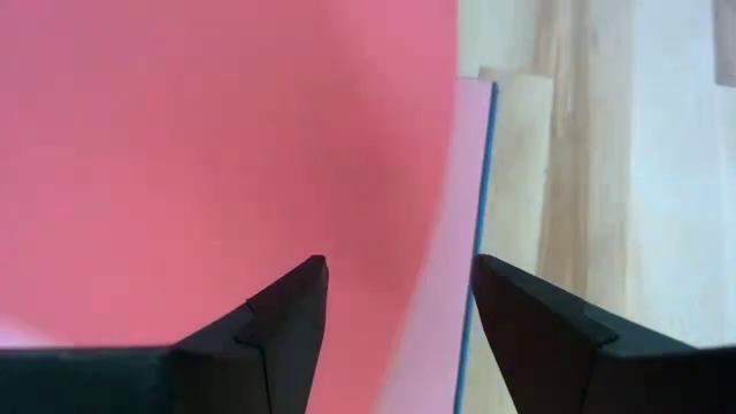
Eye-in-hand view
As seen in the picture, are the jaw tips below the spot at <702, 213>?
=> yes
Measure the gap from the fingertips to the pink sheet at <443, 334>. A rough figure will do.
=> 9 centimeters
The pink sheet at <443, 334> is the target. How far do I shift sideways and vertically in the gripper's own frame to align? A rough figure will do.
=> 2 centimeters to the right, 6 centimeters down
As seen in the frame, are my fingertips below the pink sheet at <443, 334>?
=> no
